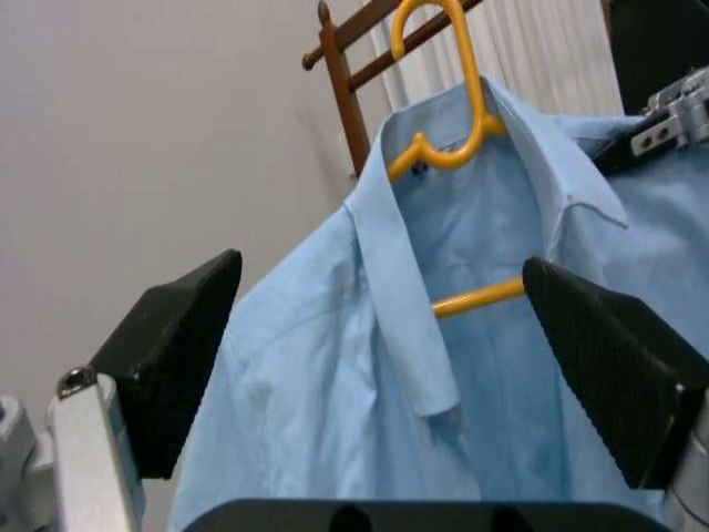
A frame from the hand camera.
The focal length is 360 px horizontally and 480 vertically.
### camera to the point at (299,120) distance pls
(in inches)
34.4 in from the camera.

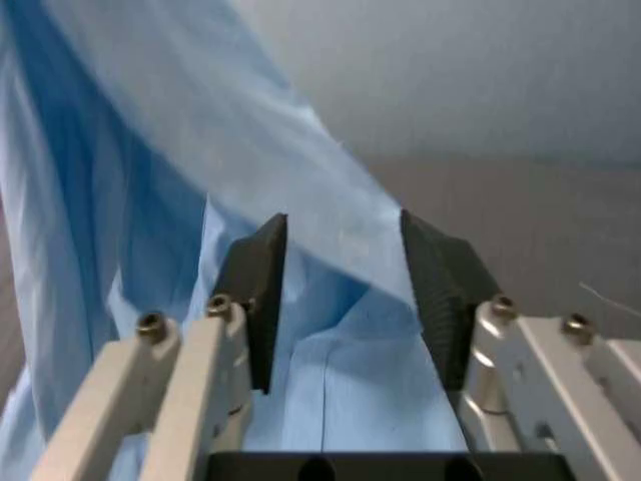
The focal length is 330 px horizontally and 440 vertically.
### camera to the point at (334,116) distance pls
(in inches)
23.9 in from the camera.

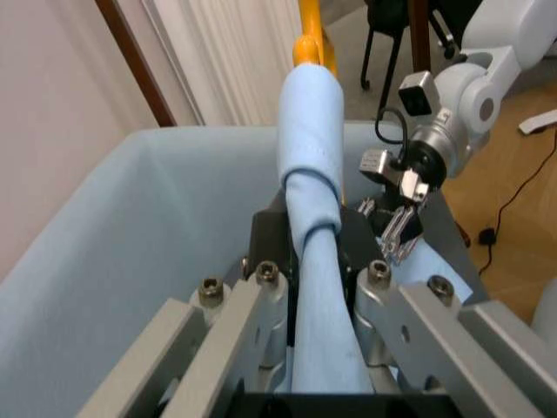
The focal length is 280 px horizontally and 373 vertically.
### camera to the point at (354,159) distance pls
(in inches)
24.8 in from the camera.

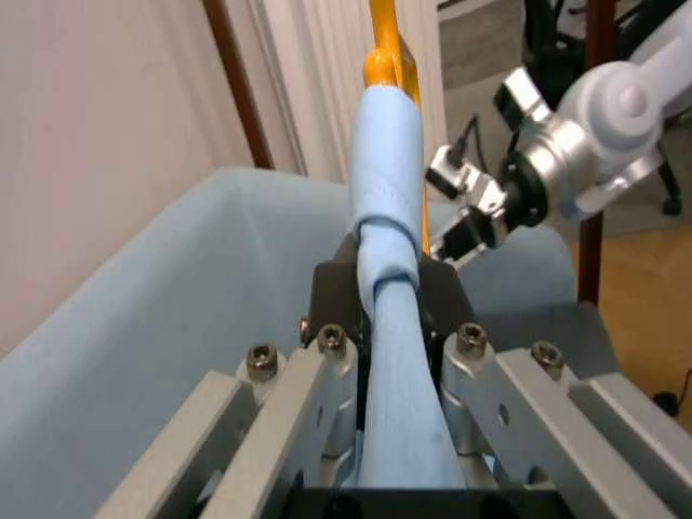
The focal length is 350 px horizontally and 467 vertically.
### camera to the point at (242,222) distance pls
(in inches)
29.5 in from the camera.

